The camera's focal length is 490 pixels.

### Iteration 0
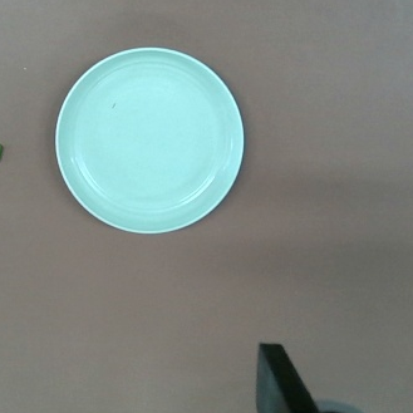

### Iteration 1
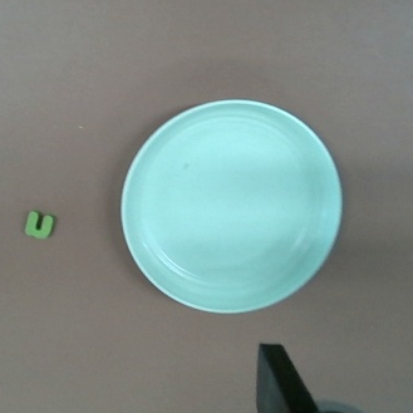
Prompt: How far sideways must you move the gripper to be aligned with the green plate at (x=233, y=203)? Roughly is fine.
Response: 4 inches right.


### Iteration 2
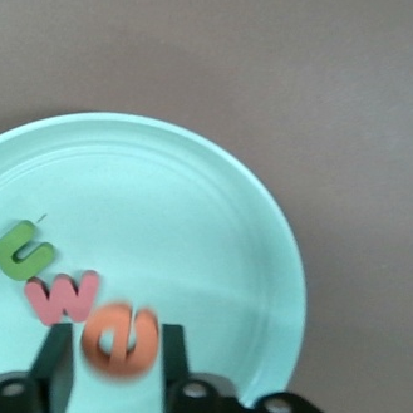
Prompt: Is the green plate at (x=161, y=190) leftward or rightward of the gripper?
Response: Right.

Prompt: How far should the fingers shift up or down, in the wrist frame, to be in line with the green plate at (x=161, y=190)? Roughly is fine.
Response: 2 inches up.

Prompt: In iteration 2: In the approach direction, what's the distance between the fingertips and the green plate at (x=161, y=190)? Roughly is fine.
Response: 3 inches.

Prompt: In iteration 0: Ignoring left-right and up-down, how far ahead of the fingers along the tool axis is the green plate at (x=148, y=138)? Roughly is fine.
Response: 15 inches.

